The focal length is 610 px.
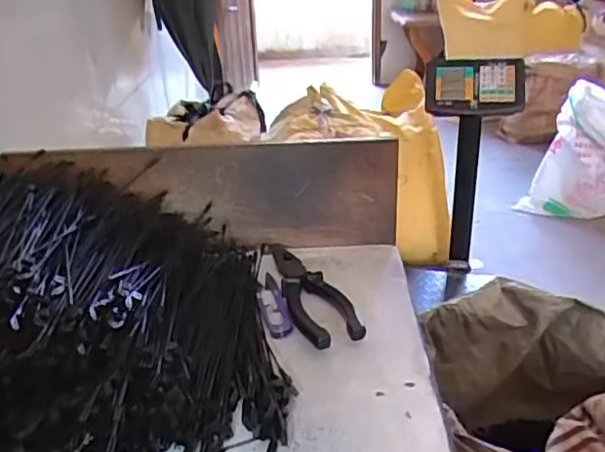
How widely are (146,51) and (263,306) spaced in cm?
231.4

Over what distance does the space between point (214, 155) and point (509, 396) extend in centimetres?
60.7

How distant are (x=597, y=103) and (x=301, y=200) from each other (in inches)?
82.60

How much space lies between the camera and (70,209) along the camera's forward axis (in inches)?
21.08

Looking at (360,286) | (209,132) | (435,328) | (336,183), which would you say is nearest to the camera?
(360,286)

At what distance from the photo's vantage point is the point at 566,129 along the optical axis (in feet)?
8.047

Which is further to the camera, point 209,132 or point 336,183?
point 209,132

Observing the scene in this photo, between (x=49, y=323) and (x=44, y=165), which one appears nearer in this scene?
(x=49, y=323)

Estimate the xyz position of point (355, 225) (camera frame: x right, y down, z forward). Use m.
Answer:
(0.055, -0.001, 0.632)

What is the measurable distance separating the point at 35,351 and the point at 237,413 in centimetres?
13.8

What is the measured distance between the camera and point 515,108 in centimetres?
169.1

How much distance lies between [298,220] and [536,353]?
0.431 meters

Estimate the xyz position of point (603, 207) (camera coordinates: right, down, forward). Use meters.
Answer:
(1.176, -0.074, 2.393)

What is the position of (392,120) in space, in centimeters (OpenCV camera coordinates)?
(32.9, -38.6, 223.5)

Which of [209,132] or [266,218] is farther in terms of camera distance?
[209,132]

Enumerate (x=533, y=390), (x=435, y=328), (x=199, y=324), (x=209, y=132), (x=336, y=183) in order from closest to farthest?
(x=199, y=324) < (x=336, y=183) < (x=435, y=328) < (x=533, y=390) < (x=209, y=132)

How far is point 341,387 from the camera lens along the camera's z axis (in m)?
0.443

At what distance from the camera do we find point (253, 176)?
0.612 metres

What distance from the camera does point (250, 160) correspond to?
60.6cm

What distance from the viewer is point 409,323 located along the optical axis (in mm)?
500

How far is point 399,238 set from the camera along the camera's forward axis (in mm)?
2175

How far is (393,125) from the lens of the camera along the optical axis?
2.218 metres

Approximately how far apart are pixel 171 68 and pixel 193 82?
115 mm
